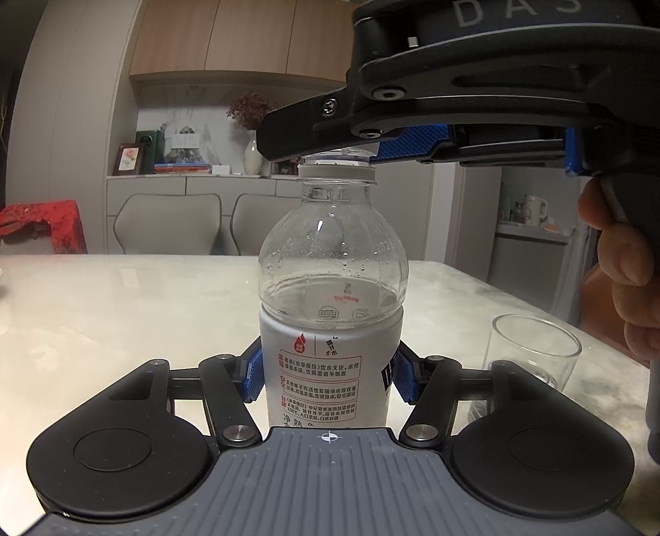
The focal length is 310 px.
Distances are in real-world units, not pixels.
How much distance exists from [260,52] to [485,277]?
1.61m

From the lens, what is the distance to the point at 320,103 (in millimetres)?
82

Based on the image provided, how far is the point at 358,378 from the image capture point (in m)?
0.11

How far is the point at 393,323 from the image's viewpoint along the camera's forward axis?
4.31 inches

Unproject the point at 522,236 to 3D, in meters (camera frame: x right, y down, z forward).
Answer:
(1.161, -0.214, 1.618)

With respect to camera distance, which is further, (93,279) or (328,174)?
(93,279)

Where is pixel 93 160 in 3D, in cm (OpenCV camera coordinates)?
(-111.4, -52.3, 106.2)

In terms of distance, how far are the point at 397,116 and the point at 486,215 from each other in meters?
1.52

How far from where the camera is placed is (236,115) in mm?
1346

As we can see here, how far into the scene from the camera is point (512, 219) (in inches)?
77.98

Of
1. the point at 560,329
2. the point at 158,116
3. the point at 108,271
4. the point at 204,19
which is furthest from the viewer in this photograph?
the point at 158,116

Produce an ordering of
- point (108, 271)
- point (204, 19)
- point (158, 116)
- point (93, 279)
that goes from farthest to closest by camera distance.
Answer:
point (158, 116)
point (204, 19)
point (108, 271)
point (93, 279)

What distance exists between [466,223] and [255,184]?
38.79 inches

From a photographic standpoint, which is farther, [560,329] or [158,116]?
[158,116]

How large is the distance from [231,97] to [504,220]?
191.7cm

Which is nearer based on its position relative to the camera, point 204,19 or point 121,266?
point 121,266

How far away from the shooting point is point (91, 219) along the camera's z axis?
1127mm

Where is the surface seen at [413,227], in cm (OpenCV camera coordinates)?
(42.6, -23.0, 156.4)

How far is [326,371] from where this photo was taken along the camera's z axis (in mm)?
104

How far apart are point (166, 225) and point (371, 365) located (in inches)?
46.19

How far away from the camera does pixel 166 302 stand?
0.39m

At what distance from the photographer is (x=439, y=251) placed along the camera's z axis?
148.0 cm

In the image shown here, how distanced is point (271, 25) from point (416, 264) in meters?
1.40
